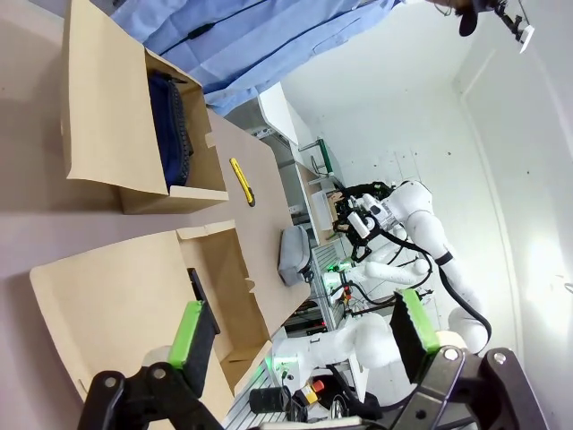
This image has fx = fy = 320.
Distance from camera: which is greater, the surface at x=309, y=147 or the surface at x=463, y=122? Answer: surface at x=463, y=122
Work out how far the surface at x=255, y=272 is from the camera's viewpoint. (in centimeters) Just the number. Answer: 80
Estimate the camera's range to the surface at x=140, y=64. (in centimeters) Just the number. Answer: 38
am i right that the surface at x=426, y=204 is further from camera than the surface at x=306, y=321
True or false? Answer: false
